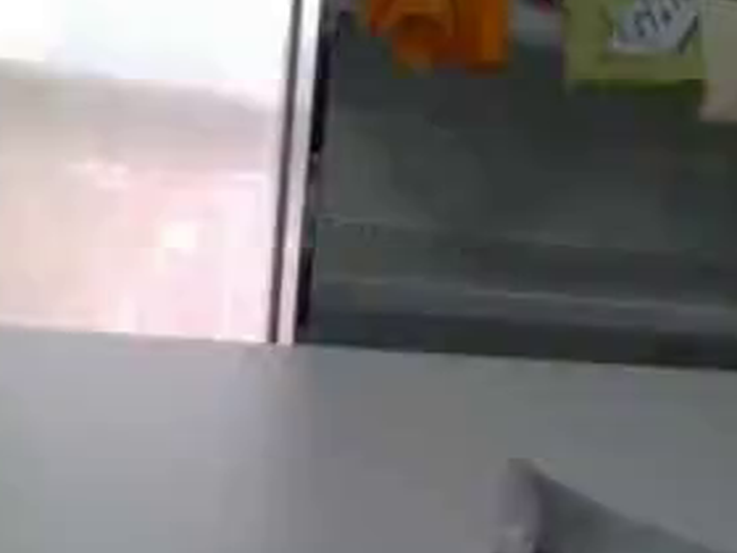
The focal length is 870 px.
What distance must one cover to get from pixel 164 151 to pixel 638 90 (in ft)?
2.874

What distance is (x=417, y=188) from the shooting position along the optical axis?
149.8cm

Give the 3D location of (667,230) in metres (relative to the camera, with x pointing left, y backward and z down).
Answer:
(-0.555, -1.571, -0.086)

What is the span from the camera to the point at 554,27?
1.122m

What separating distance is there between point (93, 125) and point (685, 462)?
4.572 ft

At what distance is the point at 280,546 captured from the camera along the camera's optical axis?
1.076 ft

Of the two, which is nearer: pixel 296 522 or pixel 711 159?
pixel 296 522

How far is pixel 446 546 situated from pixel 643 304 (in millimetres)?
931

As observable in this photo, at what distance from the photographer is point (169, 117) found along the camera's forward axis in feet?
5.344

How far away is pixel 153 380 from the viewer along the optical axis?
1.640ft

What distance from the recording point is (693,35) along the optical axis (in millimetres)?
1130

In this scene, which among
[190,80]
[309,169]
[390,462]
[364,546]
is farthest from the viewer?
[190,80]

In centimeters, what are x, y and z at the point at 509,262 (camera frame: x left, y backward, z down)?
(-22.4, -135.7, -2.1)

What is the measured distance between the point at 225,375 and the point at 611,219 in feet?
3.838

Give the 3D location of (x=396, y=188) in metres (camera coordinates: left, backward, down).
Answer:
(-0.052, -1.493, -0.146)

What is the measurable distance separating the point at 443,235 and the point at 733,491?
3.627 ft

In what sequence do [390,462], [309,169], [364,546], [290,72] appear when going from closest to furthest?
[364,546] < [390,462] < [309,169] < [290,72]

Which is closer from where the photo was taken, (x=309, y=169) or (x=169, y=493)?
(x=169, y=493)

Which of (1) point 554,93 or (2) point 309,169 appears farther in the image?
(1) point 554,93

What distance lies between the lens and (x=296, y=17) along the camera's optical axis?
4.877ft

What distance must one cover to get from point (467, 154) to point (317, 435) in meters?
1.108

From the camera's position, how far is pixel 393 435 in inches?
17.82

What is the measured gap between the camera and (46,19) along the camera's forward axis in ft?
5.250
